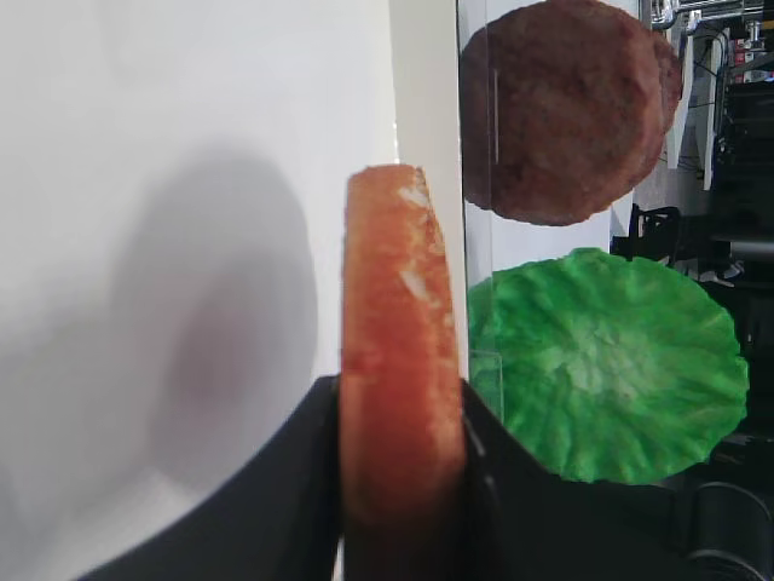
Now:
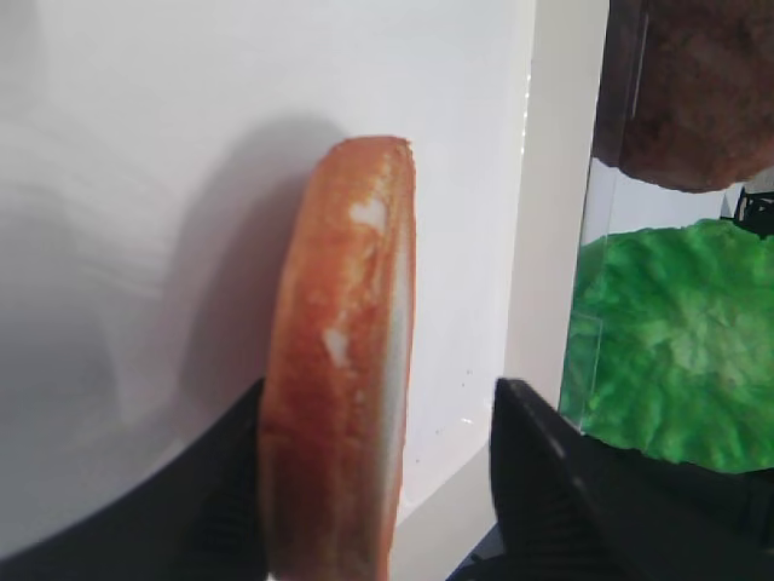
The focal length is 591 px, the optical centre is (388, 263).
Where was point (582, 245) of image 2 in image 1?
[471, 285]
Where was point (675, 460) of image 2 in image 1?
[590, 480]
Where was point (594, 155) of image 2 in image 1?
[468, 200]
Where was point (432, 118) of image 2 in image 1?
[301, 185]
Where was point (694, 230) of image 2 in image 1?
[570, 259]
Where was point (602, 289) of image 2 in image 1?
[498, 324]
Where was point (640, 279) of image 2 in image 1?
[530, 310]
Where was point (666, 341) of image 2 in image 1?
[563, 366]
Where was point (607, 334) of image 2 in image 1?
[509, 367]
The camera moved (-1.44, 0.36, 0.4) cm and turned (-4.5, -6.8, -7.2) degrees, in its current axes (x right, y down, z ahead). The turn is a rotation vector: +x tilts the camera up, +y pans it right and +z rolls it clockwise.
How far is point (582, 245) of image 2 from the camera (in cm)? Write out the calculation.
Match in image 1: (471, 285)
Lens distortion: small
Corrected for the turn = (471, 285) rotated by (4.5, 6.8, 7.2) degrees = (543, 254)
Disparity in x = 543 − 582 = -39 px
Pixels from centre = 543 − 388 = 155 px
Depth = (focal length × move right − pixels from centre × move ahead) / disparity = (591 × (-1.44) − 155 × 0.4) / (-39) = (-851.04 − 62) / (-39) = -913.04 / (-39) = 23.4 cm
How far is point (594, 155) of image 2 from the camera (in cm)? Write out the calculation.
Match in image 1: (468, 200)
Lens distortion: small
Corrected for the turn = (468, 200) rotated by (4.5, 6.8, 7.2) degrees = (553, 166)
Disparity in x = 553 − 594 = -41 px
Pixels from centre = 553 − 388 = 165 px
Depth = (focal length × move right − pixels from centre × move ahead) / disparity = (591 × (-1.44) − 165 × 0.4) / (-41) = (-851.04 − 66) / (-41) = -917.04 / (-41) = 22.4 cm
